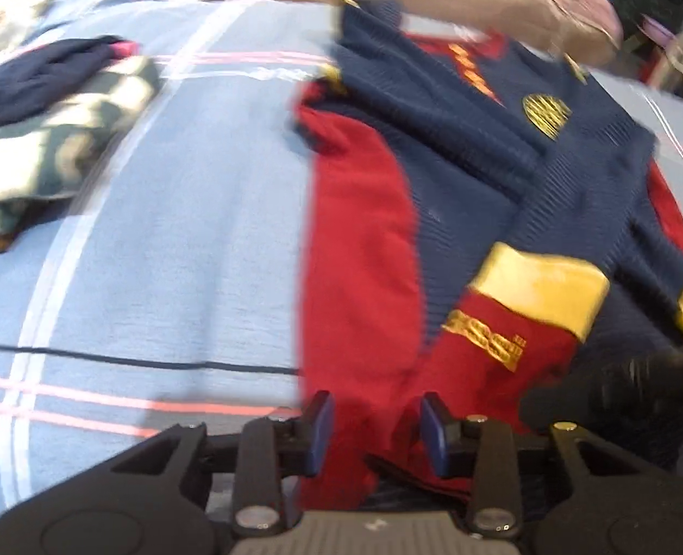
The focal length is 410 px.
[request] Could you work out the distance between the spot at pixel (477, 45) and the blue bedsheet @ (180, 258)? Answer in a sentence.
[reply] The segment joining the spot at pixel (477, 45) and the blue bedsheet @ (180, 258) has a length of 43.1cm.
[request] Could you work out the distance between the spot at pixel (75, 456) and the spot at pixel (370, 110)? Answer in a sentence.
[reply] The segment joining the spot at pixel (75, 456) and the spot at pixel (370, 110) has a length of 29.5cm.
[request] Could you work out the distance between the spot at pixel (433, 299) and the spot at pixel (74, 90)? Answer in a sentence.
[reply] The segment joining the spot at pixel (433, 299) and the spot at pixel (74, 90) has a length of 30.6cm.
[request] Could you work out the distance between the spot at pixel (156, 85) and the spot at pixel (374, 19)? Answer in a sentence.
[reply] The segment joining the spot at pixel (156, 85) and the spot at pixel (374, 19) has a length of 22.2cm.
